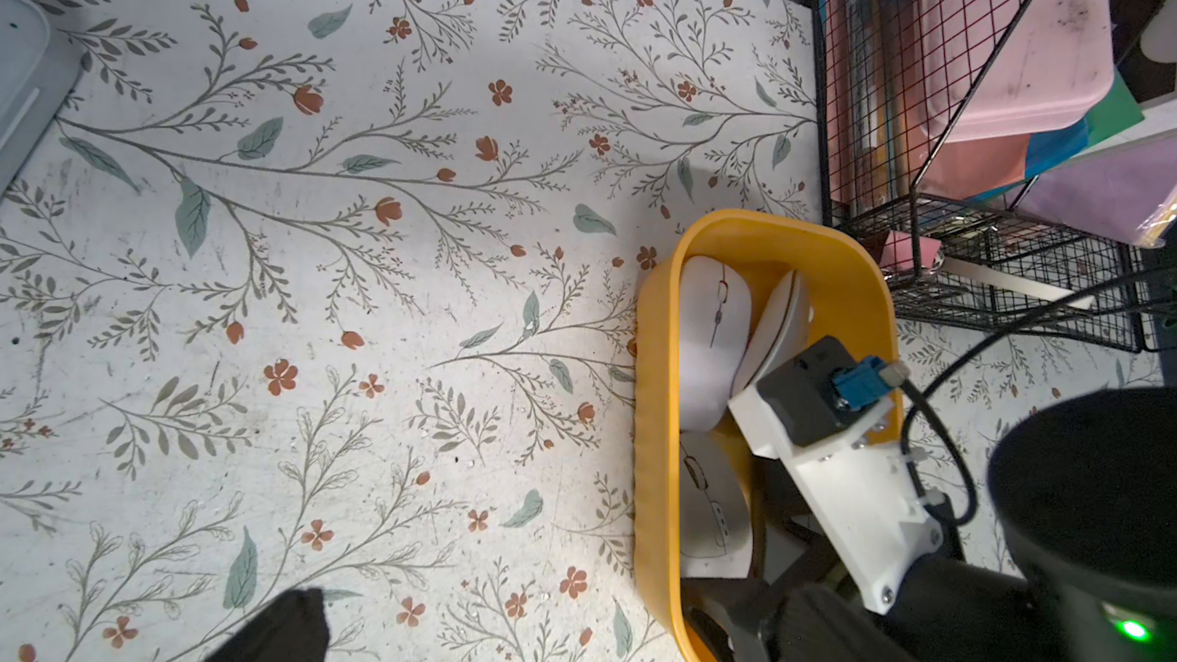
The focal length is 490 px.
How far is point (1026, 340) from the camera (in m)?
0.430
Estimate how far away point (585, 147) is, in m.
0.335
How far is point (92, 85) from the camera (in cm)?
25.2
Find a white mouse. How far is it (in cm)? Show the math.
Pixel: (715, 297)
Edges: (715, 260), (715, 425)
Size in pixels = 425 - 260 = 165 px
Actual size ≈ 9.7 cm
Distance from the camera = focal length × actual size / size in pixels = 490 × 9.7 / 165 = 28.8 cm
